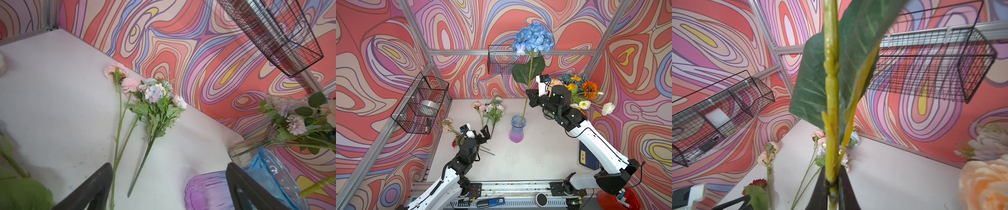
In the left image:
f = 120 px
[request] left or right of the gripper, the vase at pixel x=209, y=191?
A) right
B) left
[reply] A) right
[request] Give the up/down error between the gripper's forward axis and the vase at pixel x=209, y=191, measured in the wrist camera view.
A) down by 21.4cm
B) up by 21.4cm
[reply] A) down by 21.4cm
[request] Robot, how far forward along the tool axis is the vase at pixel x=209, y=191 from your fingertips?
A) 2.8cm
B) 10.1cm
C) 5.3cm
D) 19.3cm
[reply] B) 10.1cm
